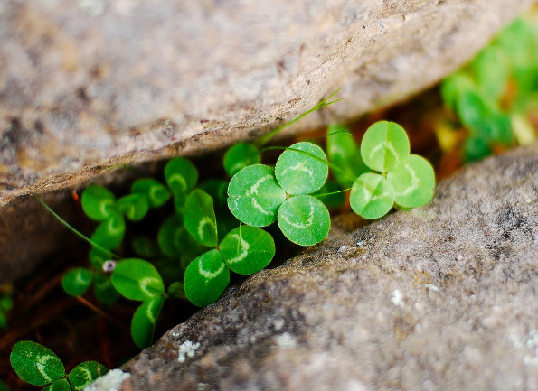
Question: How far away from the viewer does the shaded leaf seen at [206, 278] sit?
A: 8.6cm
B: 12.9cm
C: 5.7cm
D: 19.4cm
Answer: D

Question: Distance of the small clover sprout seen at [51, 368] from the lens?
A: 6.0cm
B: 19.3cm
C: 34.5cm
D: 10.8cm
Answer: B

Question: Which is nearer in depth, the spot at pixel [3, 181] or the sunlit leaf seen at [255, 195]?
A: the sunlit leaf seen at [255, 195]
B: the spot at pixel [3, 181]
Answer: B

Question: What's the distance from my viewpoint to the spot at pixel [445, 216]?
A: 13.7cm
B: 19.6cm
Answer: B

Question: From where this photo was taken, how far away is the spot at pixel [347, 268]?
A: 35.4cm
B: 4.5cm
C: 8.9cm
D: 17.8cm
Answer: D

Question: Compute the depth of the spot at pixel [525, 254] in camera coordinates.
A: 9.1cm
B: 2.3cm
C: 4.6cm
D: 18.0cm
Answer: D

